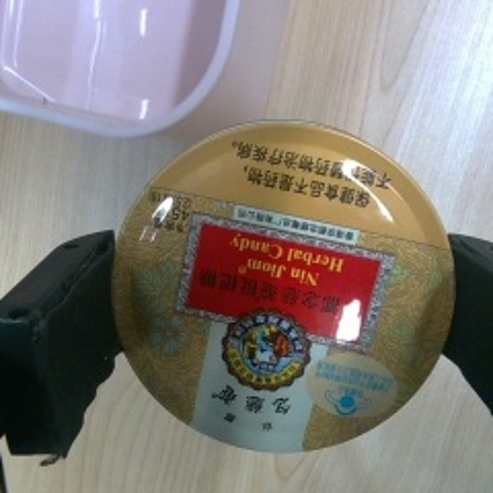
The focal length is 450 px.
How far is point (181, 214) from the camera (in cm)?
8.6
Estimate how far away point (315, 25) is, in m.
0.21
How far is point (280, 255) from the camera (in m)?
0.09
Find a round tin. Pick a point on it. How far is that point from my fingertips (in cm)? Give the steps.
Where the fingertips would meet: at (274, 276), depth ≈ 11.4 cm
Round tin: at (282, 274), depth ≈ 8.6 cm
Forward = object depth - fingertip depth = 8.6 - 11.4 = -2.8 cm
Right of the fingertips ≈ -0.1 cm
Down from the fingertips ≈ -0.2 cm
Straight-line distance = √(forward² + right² + down²) = √((-2.8)² + (-0.1)² + (-0.2)²) = 2.8 cm
